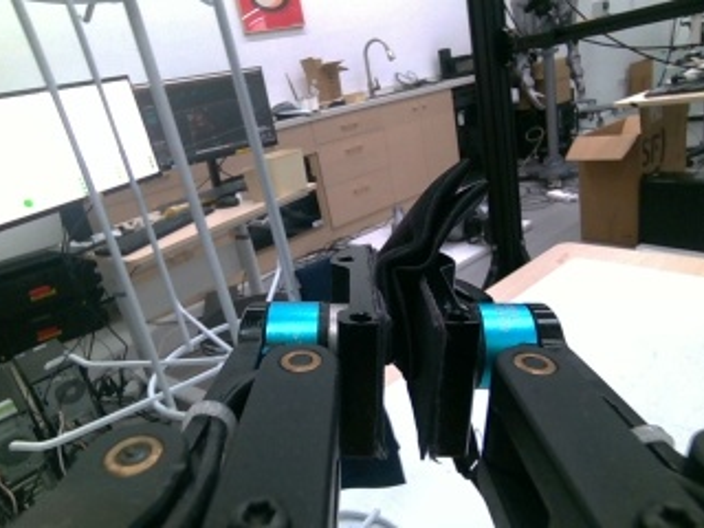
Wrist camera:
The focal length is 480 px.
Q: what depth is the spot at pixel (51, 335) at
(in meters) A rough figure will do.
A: The depth is 2.4 m.
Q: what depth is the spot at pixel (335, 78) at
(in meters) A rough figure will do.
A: The depth is 3.4 m.
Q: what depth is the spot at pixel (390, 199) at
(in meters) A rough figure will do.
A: The depth is 3.5 m.
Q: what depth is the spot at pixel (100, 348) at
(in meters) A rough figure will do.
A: The depth is 2.4 m.
